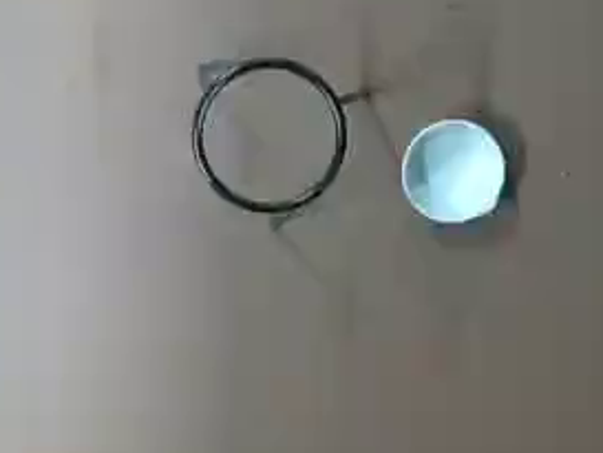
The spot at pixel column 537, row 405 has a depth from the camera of 60.3 centimetres.
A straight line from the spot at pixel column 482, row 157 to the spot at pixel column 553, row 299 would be 11.3 centimetres long.
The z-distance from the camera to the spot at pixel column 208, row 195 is 58.5 centimetres.
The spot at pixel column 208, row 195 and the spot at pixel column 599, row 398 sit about 30.7 centimetres from each other.
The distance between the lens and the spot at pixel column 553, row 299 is 59.3 centimetres.
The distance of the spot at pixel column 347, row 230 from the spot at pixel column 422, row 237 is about 5.1 centimetres.
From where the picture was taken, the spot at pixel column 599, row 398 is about 60.2 centimetres away.
